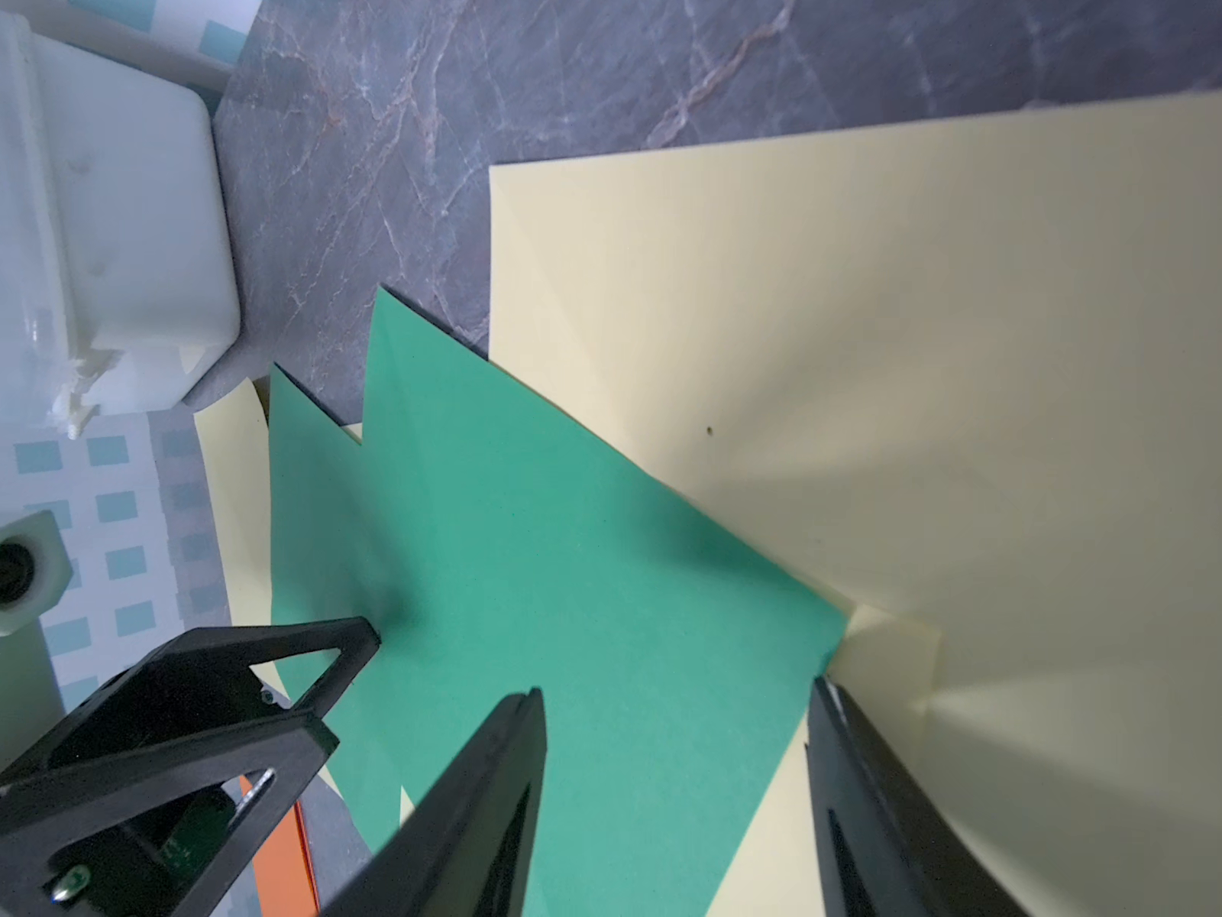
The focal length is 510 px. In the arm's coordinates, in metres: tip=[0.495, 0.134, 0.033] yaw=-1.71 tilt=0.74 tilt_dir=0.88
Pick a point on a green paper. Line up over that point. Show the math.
Green paper: at (524, 565)
Where the gripper would land: (732, 684)
Offset right in the image ≈ -0.074 m
Offset up in the image ≈ 0.010 m
Image right, in the arm's axes = (cos(yaw), sin(yaw)) = (cos(-1.71), sin(-1.71)) = (-0.139, -0.990)
Image up, in the arm's axes = (-sin(yaw), cos(yaw)) = (0.990, -0.139)
Move = offset right × image right + offset up × image up = -0.074 × (-0.139, -0.990) + 0.010 × (0.990, -0.139) = (0.020, 0.072) m
New position = tip + move = (0.495, 0.134) + (0.020, 0.072) = (0.515, 0.206) m
Distance to move = √(0.020² + 0.072²) = 0.075 m
Lined up already (within 0.02 m)? 0.075 ≥ 0.02, so no
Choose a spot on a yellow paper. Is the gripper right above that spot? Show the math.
Yellow paper: at (1013, 361)
Where the gripper would land: (732, 684)
Offset right in the image ≈ 0.047 m
Offset up in the image ≈ 0.064 m
Image right, in the arm's axes = (cos(yaw), sin(yaw)) = (cos(-1.71), sin(-1.71)) = (-0.139, -0.990)
Image up, in the arm's axes = (-sin(yaw), cos(yaw)) = (0.990, -0.139)
Move = offset right × image right + offset up × image up = 0.047 × (-0.139, -0.990) + 0.064 × (0.990, -0.139) = (0.057, -0.055) m
New position = tip + move = (0.495, 0.134) + (0.057, -0.055) = (0.552, 0.079) m
Distance to move = √(0.057² + (-0.055)²) = 0.079 m
Lined up (within 0.02 m)? 0.079 ≥ 0.02, so no
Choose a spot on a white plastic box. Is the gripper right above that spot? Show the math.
White plastic box: at (92, 288)
Where the gripper would land: (732, 684)
Offset right in the image ≈ -0.331 m
Offset up in the image ≈ 0.104 m
Image right, in the arm's axes = (cos(yaw), sin(yaw)) = (cos(-1.71), sin(-1.71)) = (-0.139, -0.990)
Image up, in the arm's axes = (-sin(yaw), cos(yaw)) = (0.990, -0.139)
Move = offset right × image right + offset up × image up = -0.331 × (-0.139, -0.990) + 0.104 × (0.990, -0.139) = (0.149, 0.313) m
New position = tip + move = (0.495, 0.134) + (0.149, 0.313) = (0.644, 0.447) m
Distance to move = √(0.149² + 0.313²) = 0.347 m
Lined up (within 0.02 m)? 0.347 ≥ 0.02, so no
